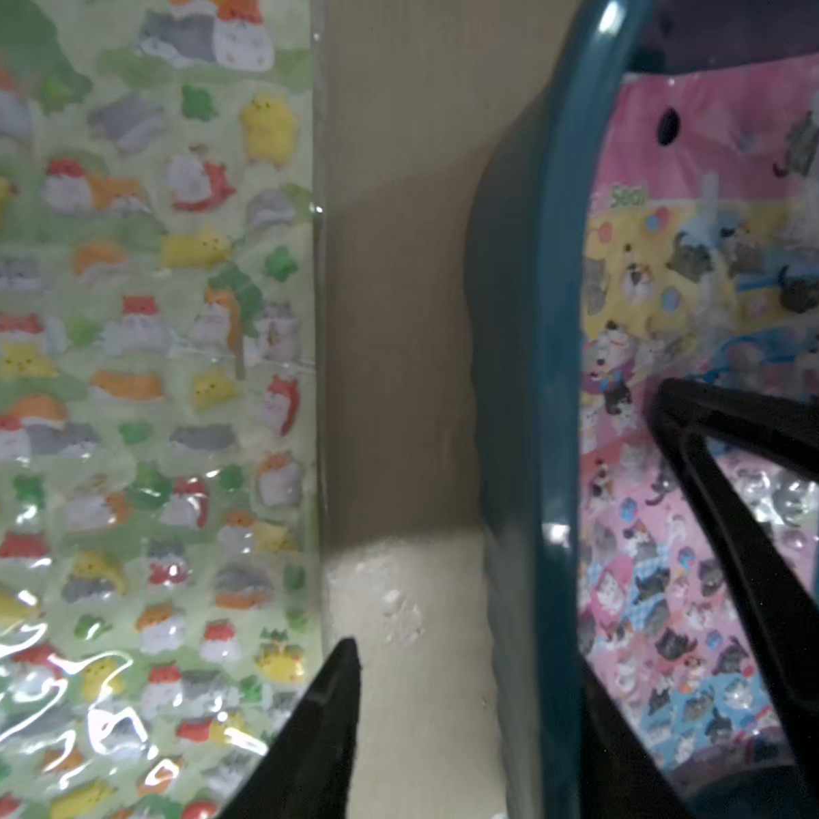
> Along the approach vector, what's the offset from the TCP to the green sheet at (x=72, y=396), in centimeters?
2.4 cm.
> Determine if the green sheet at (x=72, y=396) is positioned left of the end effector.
Yep.
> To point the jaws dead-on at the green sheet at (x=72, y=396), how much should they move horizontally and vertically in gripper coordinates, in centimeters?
8.1 cm to the left and 4.5 cm up.
